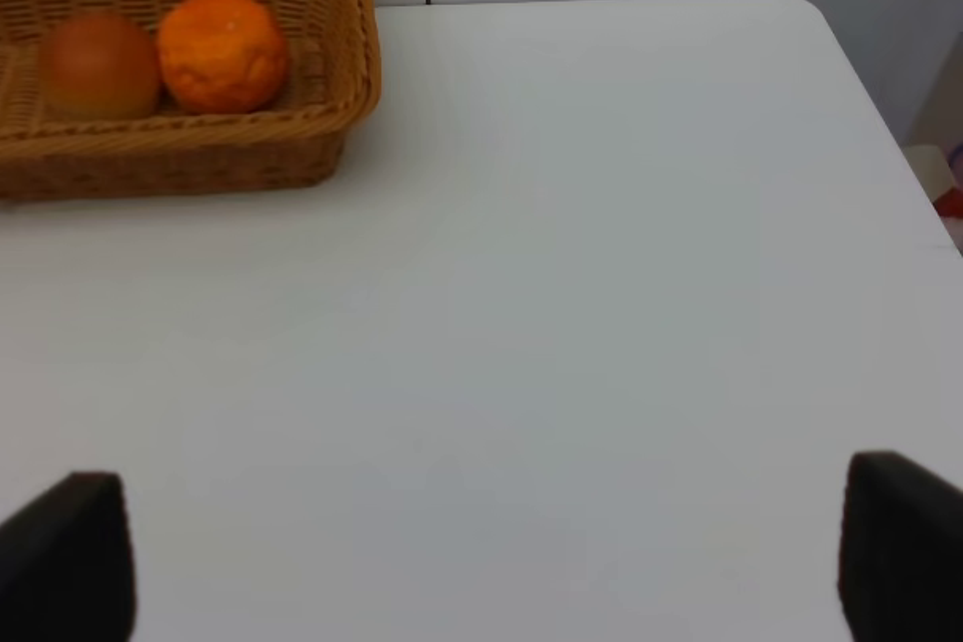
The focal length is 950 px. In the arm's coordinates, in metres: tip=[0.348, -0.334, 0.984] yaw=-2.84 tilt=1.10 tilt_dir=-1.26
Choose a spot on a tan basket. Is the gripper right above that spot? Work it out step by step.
Tan basket: pixel (154, 150)
Going straight down, the gripper lands: below the picture
Error right in the picture ~ -0.153 m
Error up in the picture ~ 0.296 m
Picture right, in the arm's axes = (cos(yaw), sin(yaw)) = (cos(-2.84), sin(-2.84)) = (-0.955, -0.297)
Picture up, in the arm's axes = (-sin(yaw), cos(yaw)) = (0.297, -0.955)
Move = error right * picture right + error up * picture up = -0.153 * (-0.955, -0.297) + 0.296 * (0.297, -0.955) = (0.234, -0.237) m
Target = tip + move = (0.348, -0.334) + (0.234, -0.237) = (0.582, -0.571) m
Length of the move = sqrt(0.234**2 + (-0.237)**2) = 0.333 m
Lined up (within 0.02 m)? 0.333 >= 0.02, so no
